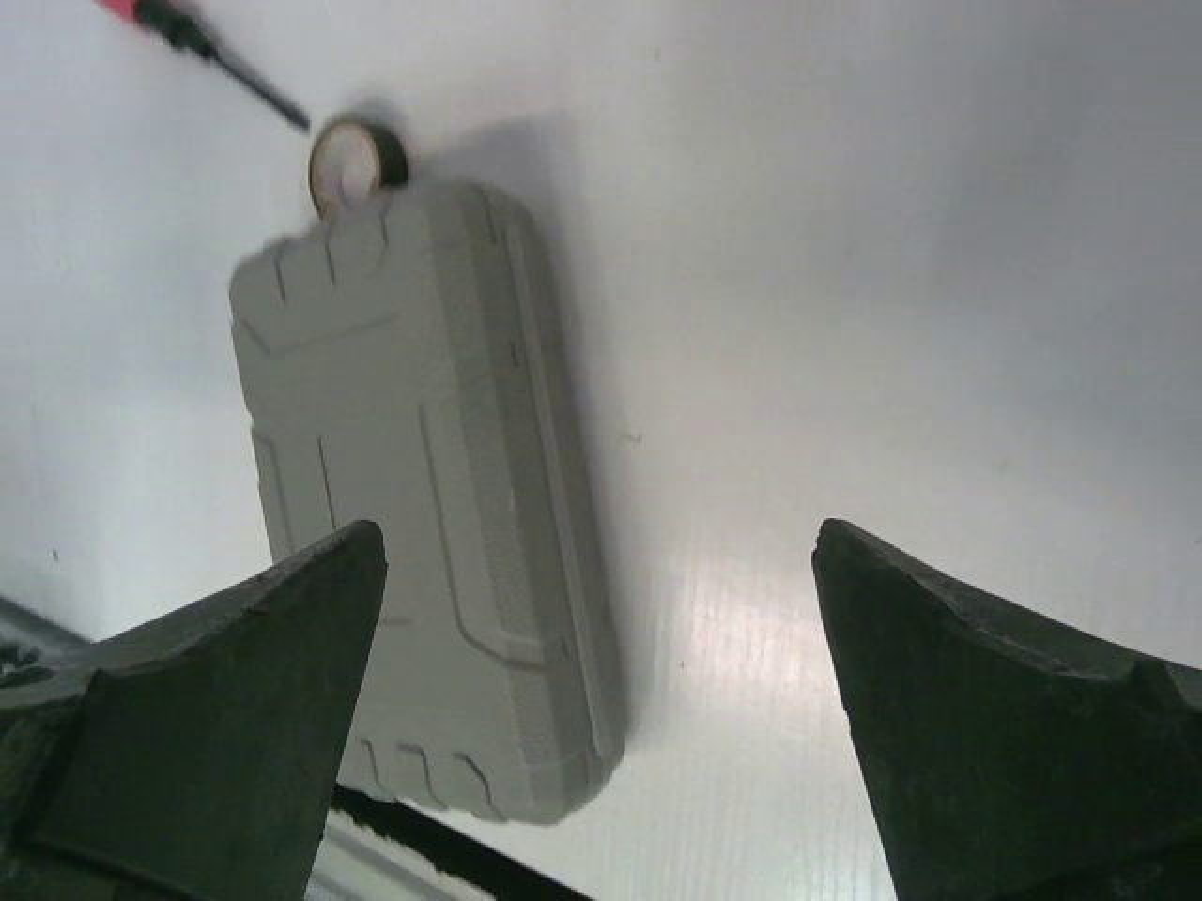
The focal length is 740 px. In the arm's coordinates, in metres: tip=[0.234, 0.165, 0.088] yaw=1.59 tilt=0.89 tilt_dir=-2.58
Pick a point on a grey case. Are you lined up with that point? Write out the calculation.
Grey case: pixel (399, 342)
Going straight down, the gripper lands at: (744, 468)
Offset right in the picture ≈ -0.091 m
Offset up in the picture ≈ 0.037 m
Picture right, in the arm's axes = (cos(yaw), sin(yaw)) = (cos(1.59), sin(1.59)) = (-0.019, 1.000)
Picture up, in the arm's axes = (-sin(yaw), cos(yaw)) = (-1.000, -0.019)
Move = offset right × picture right + offset up × picture up = -0.091 × (-0.019, 1.000) + 0.037 × (-1.000, -0.019) = (-0.035, -0.092) m
Goal = tip + move = (0.234, 0.165) + (-0.035, -0.092) = (0.199, 0.073) m
Length of the move = √((-0.035)² + (-0.092)²) = 0.098 m
Lined up (within 0.02 m)? 0.098 ≥ 0.02, so no
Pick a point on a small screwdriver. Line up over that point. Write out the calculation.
Small screwdriver: pixel (184, 42)
Going straight down, the gripper lands at: (744, 468)
Offset right in the picture ≈ -0.255 m
Offset up in the picture ≈ 0.162 m
Picture right, in the arm's axes = (cos(yaw), sin(yaw)) = (cos(1.59), sin(1.59)) = (-0.019, 1.000)
Picture up, in the arm's axes = (-sin(yaw), cos(yaw)) = (-1.000, -0.019)
Move = offset right × picture right + offset up × picture up = -0.255 × (-0.019, 1.000) + 0.162 × (-1.000, -0.019) = (-0.157, -0.258) m
Goal = tip + move = (0.234, 0.165) + (-0.157, -0.258) = (0.077, -0.093) m
Length of the move = √((-0.157)² + (-0.258)²) = 0.302 m
Lined up already (within 0.02 m)? 0.302 ≥ 0.02, so no
